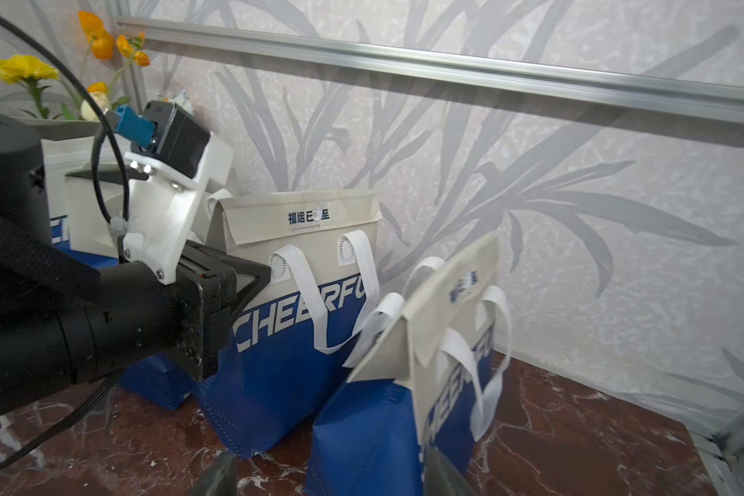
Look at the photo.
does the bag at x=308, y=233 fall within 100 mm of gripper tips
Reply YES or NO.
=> NO
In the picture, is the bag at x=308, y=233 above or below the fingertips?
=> above
